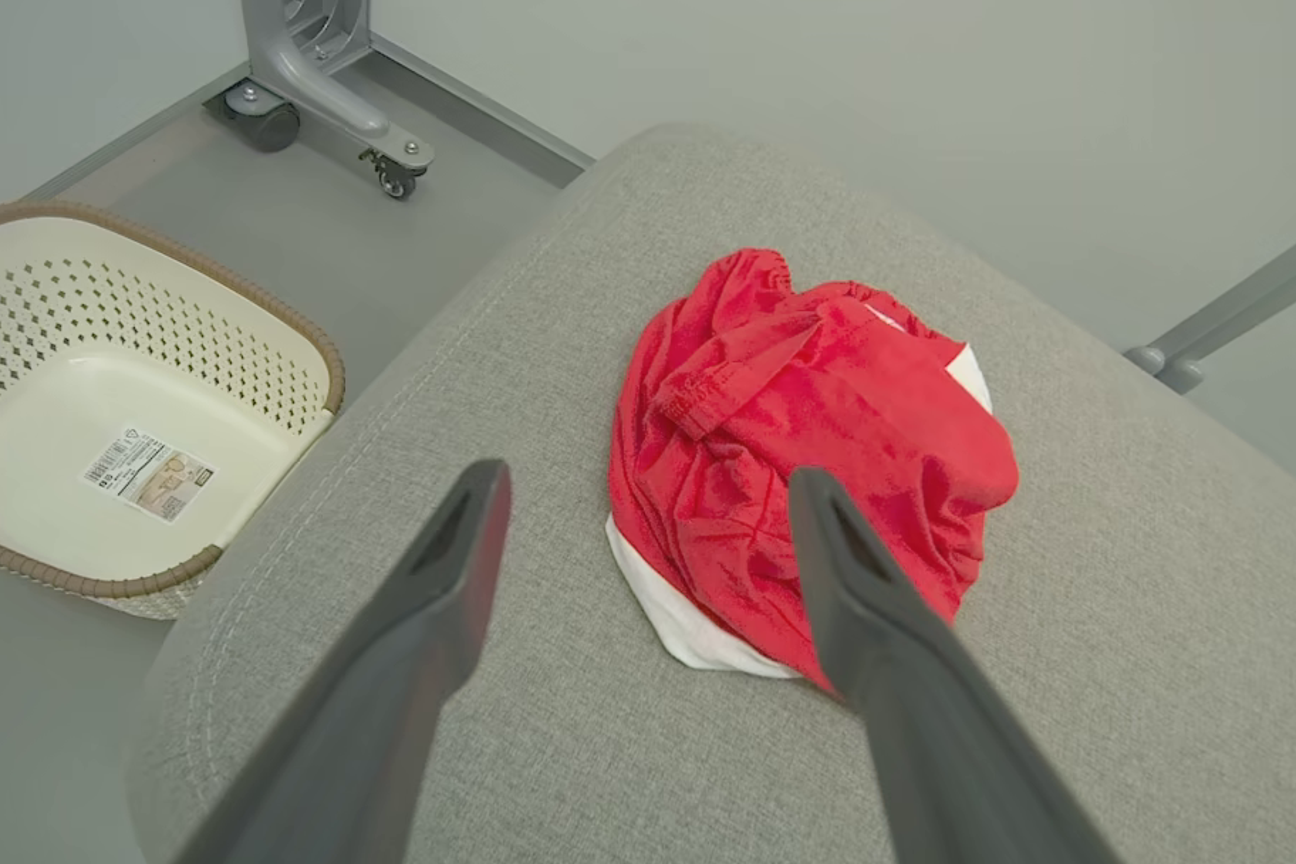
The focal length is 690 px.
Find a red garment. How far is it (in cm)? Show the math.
Position in the image: (785, 378)
Edge pixels: (638, 346), (975, 575)
Size in the image = √((975 − 638)² + (575 − 346)²) = 407 px
Physical size ≈ 17.4 cm
Depth = focal length × physical size / size in the image = 690 × 17.4 / 407 = 29.5 cm
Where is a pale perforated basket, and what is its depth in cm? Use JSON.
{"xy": [78, 400], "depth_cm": 57.9}
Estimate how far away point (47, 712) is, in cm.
47.9
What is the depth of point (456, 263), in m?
0.772
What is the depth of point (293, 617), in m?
0.247
